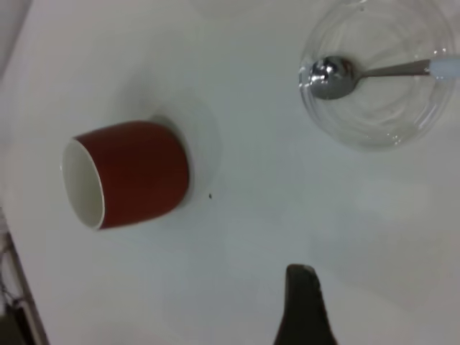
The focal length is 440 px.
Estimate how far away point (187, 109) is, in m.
0.388
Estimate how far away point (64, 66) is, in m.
0.547
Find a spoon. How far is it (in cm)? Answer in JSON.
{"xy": [334, 77], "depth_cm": 26.6}
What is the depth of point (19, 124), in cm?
71.5
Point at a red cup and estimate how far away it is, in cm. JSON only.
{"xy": [125, 170], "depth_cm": 35.6}
